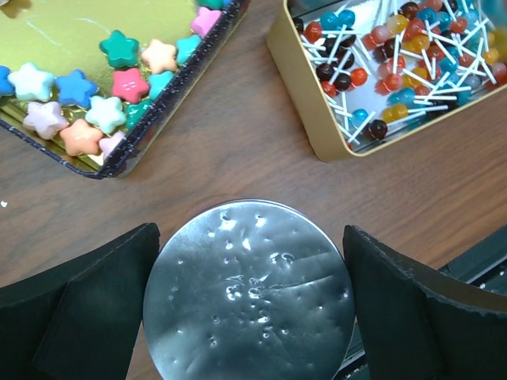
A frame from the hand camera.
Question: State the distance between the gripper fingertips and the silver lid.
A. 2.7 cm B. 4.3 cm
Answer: A.

